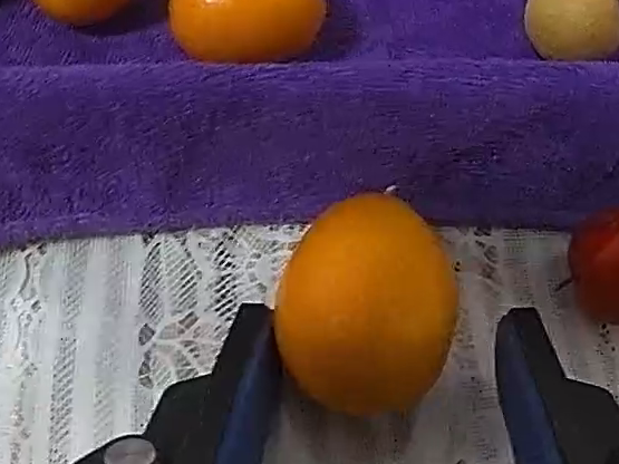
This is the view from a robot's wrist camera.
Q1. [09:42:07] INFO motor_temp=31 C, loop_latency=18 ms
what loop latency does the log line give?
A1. the loop latency is 18 ms.

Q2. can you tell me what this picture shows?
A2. a gripper's two dark fingers are on either side of an orange fruit on a white lace cloth, with a purple towel and a few other fruits around it.

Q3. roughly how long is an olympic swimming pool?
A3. 50 metres

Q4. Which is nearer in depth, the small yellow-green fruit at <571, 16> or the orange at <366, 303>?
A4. The orange.

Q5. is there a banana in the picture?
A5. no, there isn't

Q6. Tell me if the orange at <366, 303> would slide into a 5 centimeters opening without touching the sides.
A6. Yes.

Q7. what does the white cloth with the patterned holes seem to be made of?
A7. lace fabric

